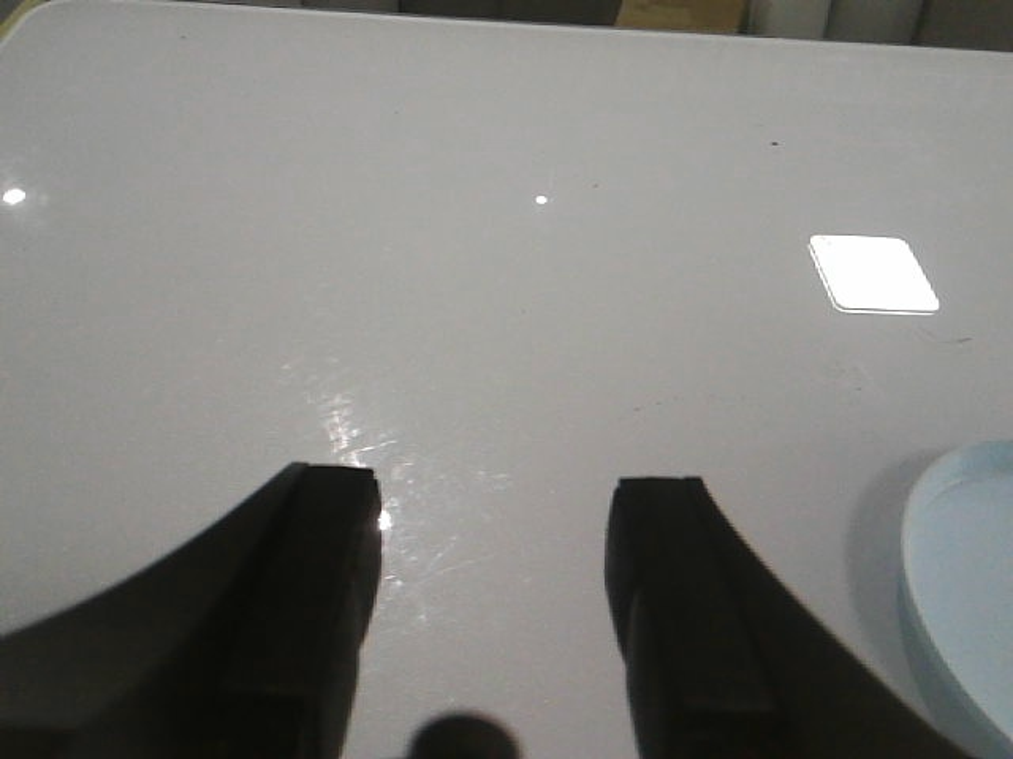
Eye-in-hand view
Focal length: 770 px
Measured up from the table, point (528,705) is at 0 centimetres.
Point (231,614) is 25 centimetres above the table.
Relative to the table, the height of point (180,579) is 25 centimetres.
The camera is 33 centimetres above the table.
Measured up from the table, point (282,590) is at 25 centimetres.
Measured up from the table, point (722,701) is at 26 centimetres.
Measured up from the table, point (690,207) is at 0 centimetres.
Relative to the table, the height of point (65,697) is 27 centimetres.
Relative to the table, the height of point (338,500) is 24 centimetres.
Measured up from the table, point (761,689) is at 26 centimetres.
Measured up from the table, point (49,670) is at 26 centimetres.
